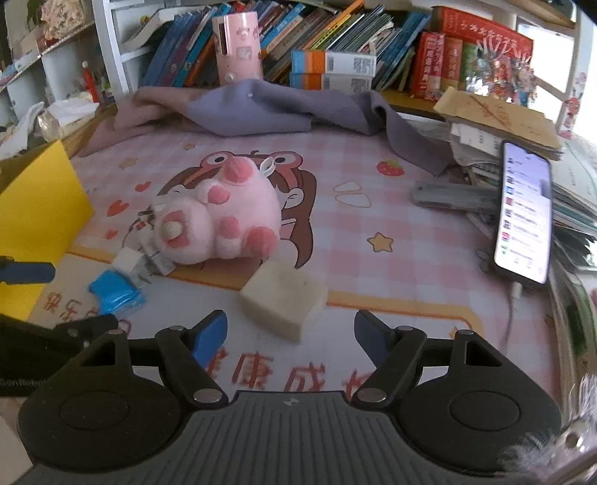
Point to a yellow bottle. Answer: I don't see any yellow bottle in this image.
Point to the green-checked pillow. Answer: I don't see the green-checked pillow anywhere in the frame.
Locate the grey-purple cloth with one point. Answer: (x=269, y=108)
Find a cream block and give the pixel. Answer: (x=286, y=298)
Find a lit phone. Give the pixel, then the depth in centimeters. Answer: (x=524, y=212), 20.7 centimeters
